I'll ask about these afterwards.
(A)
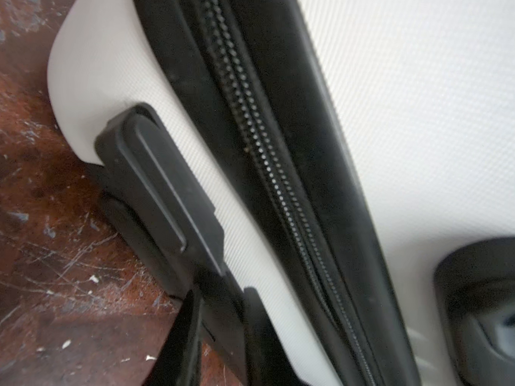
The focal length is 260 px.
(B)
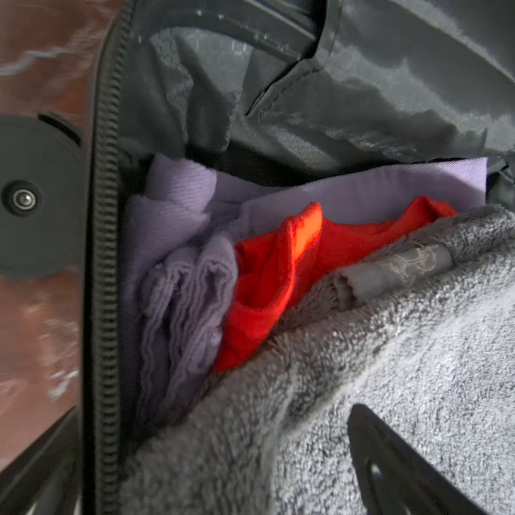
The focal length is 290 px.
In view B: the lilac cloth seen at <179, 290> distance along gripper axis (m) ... 0.028
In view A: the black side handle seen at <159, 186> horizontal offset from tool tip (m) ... 0.019 to the left
